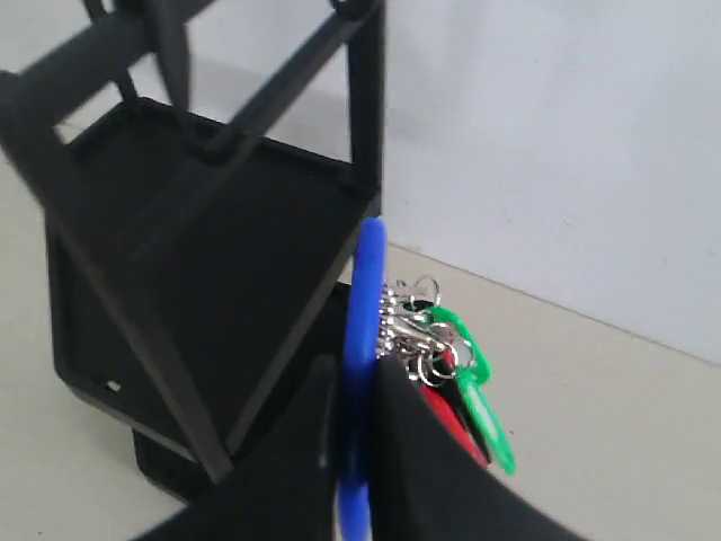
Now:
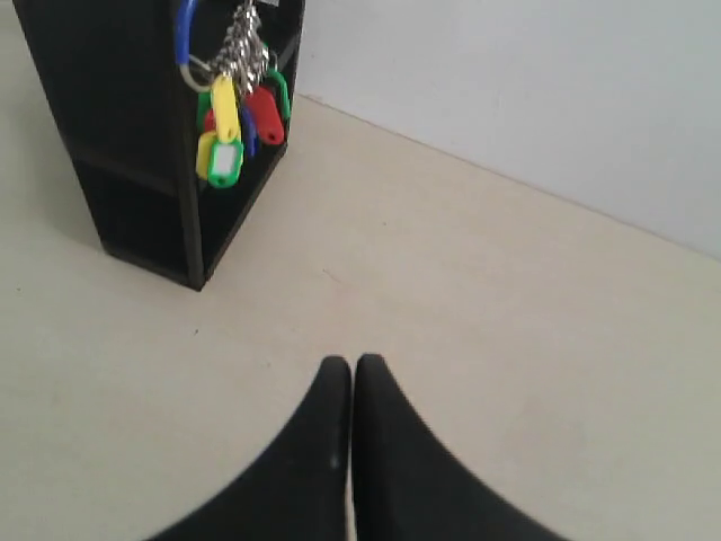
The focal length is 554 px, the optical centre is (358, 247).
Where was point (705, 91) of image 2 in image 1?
out of view
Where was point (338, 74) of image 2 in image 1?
[440, 224]
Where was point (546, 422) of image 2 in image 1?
out of view
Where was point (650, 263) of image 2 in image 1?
out of view
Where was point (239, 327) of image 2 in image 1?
out of view
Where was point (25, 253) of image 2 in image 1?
[56, 475]
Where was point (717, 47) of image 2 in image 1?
out of view
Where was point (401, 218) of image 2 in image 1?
[533, 418]
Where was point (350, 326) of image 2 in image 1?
out of view
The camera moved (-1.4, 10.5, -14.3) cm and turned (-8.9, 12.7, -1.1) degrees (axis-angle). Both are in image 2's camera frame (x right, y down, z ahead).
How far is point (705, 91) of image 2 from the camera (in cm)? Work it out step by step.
Match in image 1: out of view, so can't triangulate
Depth ≈ 54.4 cm
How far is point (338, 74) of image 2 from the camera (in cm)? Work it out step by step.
Match in image 1: (440, 224)
Lens distortion: small
Without the rotation = (440, 224) rotated by (8.9, -12.7, 1.1) degrees = (318, 137)
Shift in y = 137 − 74 = 63 px
Pixels from centre = 137 − 247 = -110 px
Depth = (focal length × move down − pixels from centre × move ahead) / shift = (554 × 10.5 − (-110) × (-14.3)) / 63 = (5817 − 1573) / 63 = 4244 / 63 = 67.4 cm
